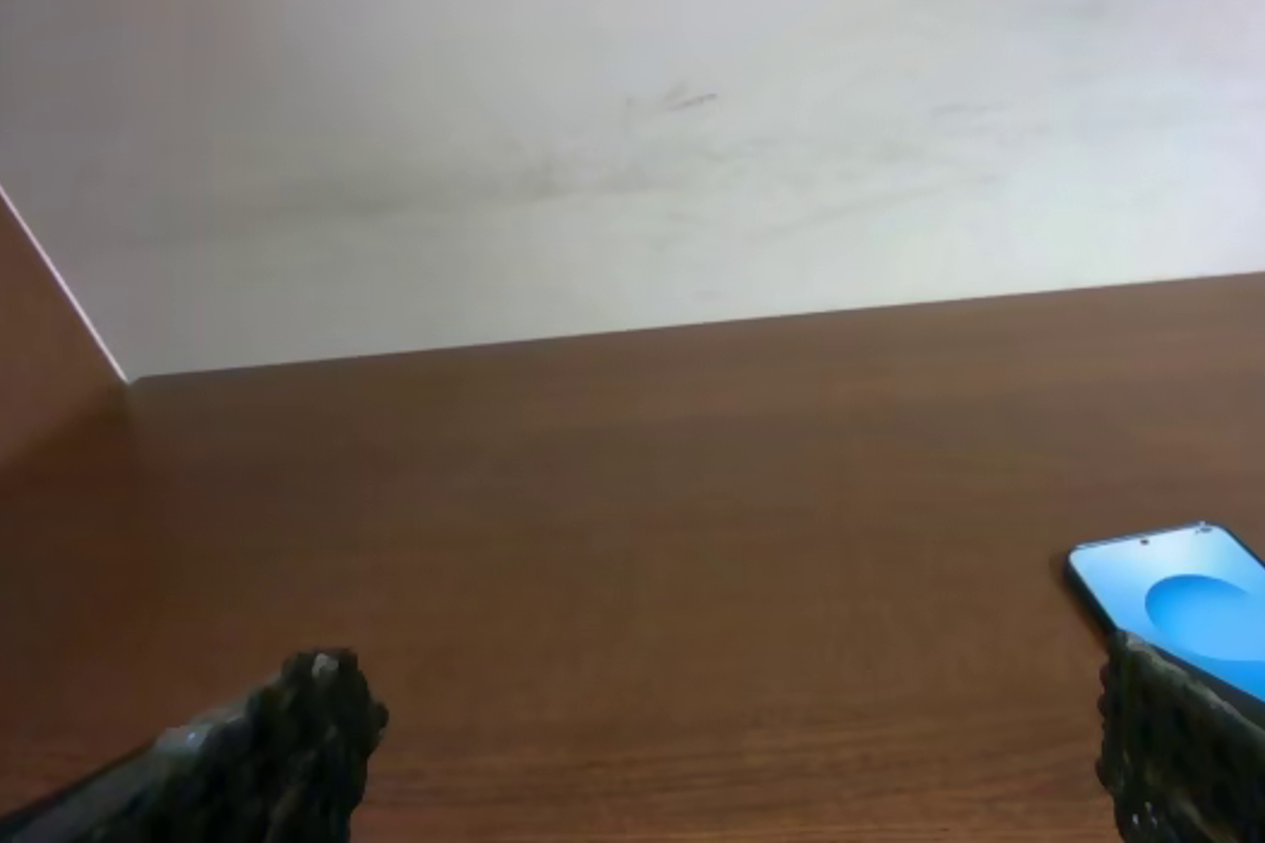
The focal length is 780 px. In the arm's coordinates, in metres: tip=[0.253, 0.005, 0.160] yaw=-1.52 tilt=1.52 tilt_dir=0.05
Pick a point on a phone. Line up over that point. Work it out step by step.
Phone: at (1177, 587)
Where the gripper would land: below the image
Offset right in the image: about 0.163 m
Offset up in the image: about 0.175 m
Image right, in the arm's axes = (cos(yaw), sin(yaw)) = (cos(-1.52), sin(-1.52)) = (0.051, -0.999)
Image up, in the arm's axes = (-sin(yaw), cos(yaw)) = (0.999, 0.051)
Move = offset right * image right + offset up * image up = 0.163 * (0.051, -0.999) + 0.175 * (0.999, 0.051) = (0.183, -0.154) m
New position = tip + move = (0.253, 0.005) + (0.183, -0.154) = (0.436, -0.149) m
Distance to move = sqrt(0.183^2 + (-0.154)^2) = 0.239 m
Lined up before moving (within 0.02 m)? 0.239 >= 0.02, so no
